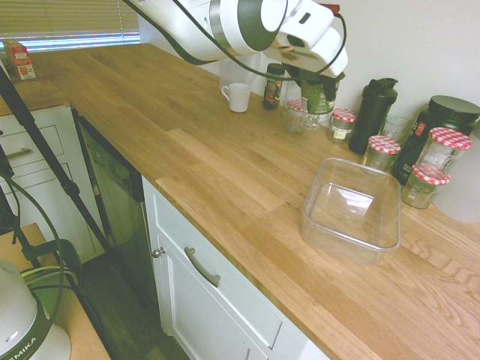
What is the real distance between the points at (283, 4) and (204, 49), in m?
0.13
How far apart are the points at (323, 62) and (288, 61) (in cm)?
10.3
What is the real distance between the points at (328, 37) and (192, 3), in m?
0.21
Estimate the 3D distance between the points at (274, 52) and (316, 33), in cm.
15.2
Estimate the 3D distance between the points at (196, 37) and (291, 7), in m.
0.16
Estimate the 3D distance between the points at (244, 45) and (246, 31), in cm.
2.3
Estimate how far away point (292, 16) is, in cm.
45.9
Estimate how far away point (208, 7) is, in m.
0.40
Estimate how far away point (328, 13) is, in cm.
44.6
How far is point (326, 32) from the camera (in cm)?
46.2
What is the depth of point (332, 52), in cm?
47.0
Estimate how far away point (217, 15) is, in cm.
38.7
